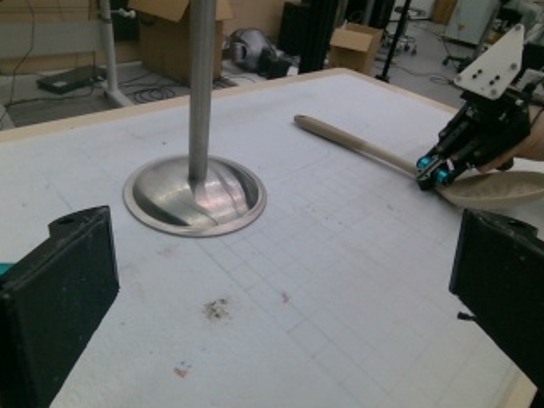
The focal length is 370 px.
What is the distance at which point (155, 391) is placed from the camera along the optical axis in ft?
0.716

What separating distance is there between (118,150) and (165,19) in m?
2.049

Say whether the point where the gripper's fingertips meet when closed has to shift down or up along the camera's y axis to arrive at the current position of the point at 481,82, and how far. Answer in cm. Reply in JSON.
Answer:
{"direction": "up", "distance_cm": 13.3}

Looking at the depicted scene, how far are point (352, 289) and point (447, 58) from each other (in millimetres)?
3994

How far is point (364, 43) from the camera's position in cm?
259.5

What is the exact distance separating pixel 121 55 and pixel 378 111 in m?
2.227

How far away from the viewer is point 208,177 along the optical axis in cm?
40.3

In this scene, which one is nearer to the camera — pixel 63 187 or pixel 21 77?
pixel 63 187

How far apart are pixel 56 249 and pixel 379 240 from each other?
13.41 inches

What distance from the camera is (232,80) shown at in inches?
93.48

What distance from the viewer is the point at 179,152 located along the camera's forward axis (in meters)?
0.451

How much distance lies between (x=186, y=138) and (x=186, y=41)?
189.9 cm

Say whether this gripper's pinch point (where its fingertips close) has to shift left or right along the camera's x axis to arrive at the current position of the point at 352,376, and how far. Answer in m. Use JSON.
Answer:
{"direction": "right", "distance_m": 0.052}

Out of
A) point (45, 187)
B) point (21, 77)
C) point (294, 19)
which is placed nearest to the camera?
point (45, 187)

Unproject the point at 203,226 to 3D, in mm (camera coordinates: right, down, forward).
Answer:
(-65, 21, 342)

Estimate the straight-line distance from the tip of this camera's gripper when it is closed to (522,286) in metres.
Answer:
0.062

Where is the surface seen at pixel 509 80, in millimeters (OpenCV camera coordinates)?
(234, -122, 380)

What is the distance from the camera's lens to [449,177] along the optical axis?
0.437 m

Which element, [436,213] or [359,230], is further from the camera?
[436,213]

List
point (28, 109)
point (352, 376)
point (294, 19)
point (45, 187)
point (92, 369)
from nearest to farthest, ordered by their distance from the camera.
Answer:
point (92, 369), point (352, 376), point (45, 187), point (28, 109), point (294, 19)

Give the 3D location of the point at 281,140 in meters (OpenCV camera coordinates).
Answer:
(0.012, -0.089, 0.518)

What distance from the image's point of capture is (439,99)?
112.25 inches

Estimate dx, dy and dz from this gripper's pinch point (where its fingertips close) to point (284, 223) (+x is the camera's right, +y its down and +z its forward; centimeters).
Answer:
(1.0, 1.2, 25.5)

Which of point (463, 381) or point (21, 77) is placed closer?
point (463, 381)

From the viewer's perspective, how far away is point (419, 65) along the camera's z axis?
3550 mm

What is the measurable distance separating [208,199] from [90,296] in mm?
303

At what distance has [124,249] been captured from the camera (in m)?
0.307
